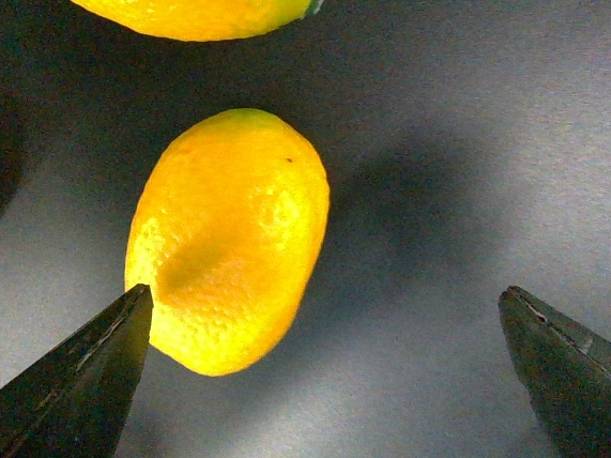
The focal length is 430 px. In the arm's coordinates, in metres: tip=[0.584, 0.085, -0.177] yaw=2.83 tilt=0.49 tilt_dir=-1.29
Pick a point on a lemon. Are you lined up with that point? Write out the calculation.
Lemon: at (229, 239)
Going straight down, the gripper lands at: (353, 251)
Gap right in the picture ~ -0.024 m
Gap up in the picture ~ 0.012 m
Picture right, in the arm's axes = (cos(yaw), sin(yaw)) = (cos(2.83), sin(2.83)) = (-0.952, 0.307)
Picture up, in the arm's axes = (-sin(yaw), cos(yaw)) = (-0.307, -0.952)
Move = gap right * picture right + gap up * picture up = -0.024 * (-0.952, 0.307) + 0.012 * (-0.307, -0.952) = (0.019, -0.019) m
Goal = tip + move = (0.584, 0.085) + (0.019, -0.019) = (0.603, 0.066) m
Distance to move = sqrt(0.019**2 + (-0.019)**2) = 0.027 m
Lined up (within 0.02 m)? 0.027 >= 0.02, so no
